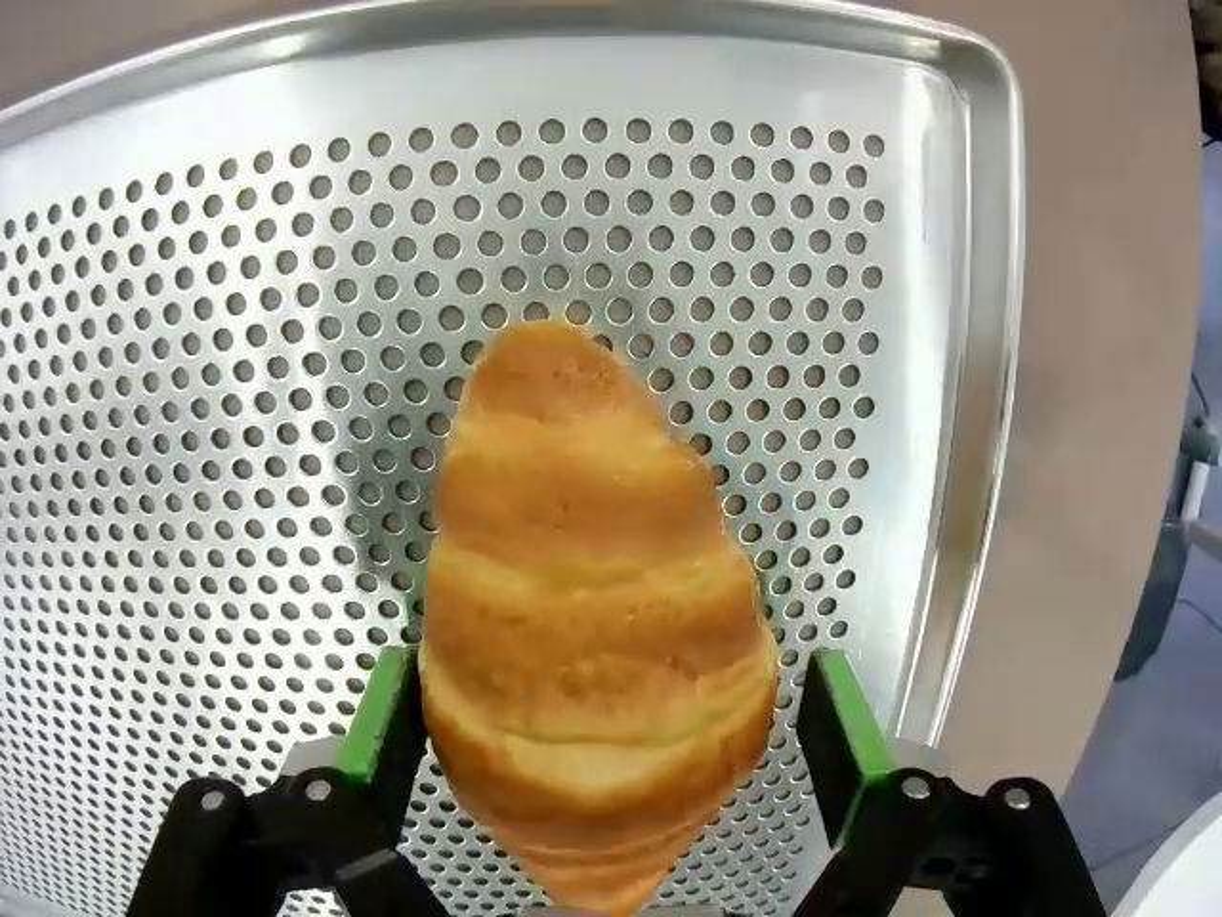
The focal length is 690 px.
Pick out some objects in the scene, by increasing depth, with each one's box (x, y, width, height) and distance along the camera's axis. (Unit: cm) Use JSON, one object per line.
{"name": "golden brown bread", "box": [422, 323, 355, 592], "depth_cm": 10.6}
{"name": "perforated metal tray", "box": [0, 2, 1022, 915], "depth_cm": 12.2}

